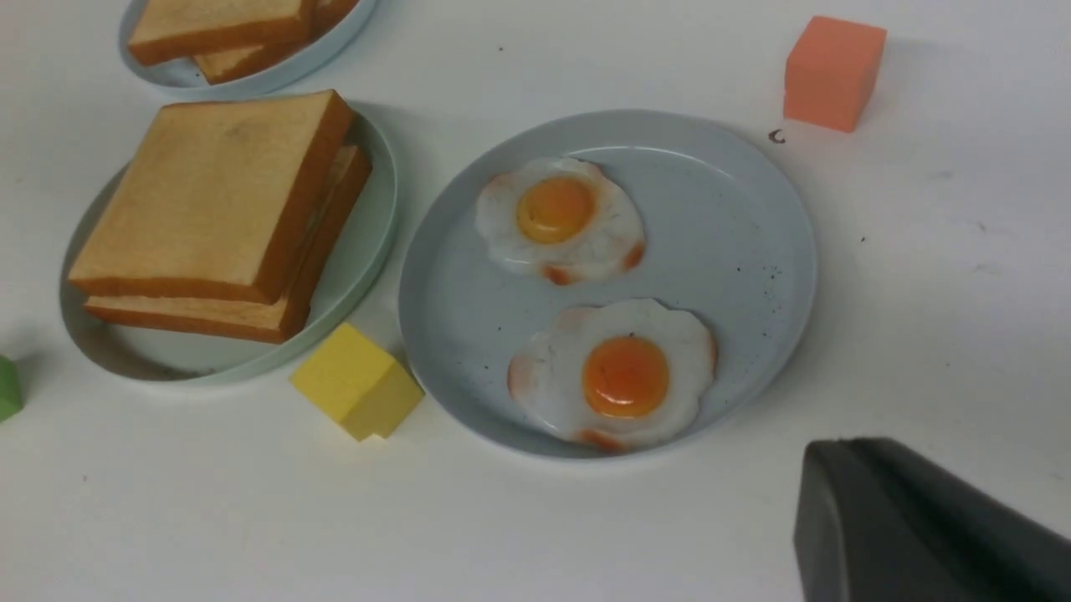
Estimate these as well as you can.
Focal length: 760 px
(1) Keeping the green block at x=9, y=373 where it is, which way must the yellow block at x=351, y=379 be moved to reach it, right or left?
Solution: left
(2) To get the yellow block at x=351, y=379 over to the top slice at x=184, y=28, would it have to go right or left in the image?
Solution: left
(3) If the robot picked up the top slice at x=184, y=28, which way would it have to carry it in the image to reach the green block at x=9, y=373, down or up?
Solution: down
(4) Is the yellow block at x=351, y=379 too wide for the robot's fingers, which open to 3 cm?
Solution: yes
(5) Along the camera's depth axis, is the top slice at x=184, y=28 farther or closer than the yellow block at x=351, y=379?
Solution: farther
